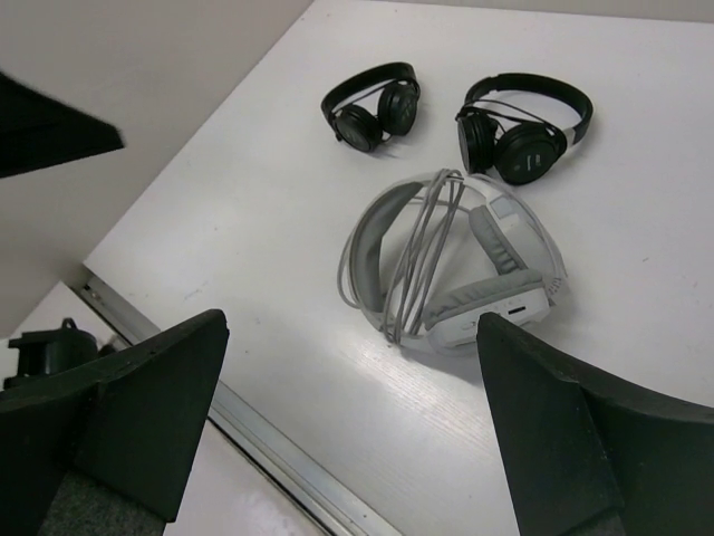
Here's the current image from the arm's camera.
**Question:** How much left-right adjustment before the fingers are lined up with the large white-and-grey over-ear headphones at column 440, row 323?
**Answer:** right 2.7 inches

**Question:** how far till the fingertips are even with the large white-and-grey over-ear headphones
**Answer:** 4.8 inches

